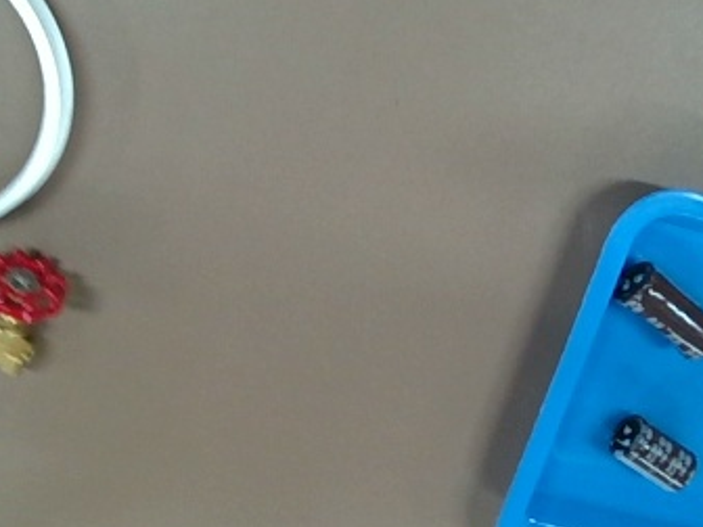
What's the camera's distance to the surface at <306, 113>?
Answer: Roughly 46.1 centimeters.
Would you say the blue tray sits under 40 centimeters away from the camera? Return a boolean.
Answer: False
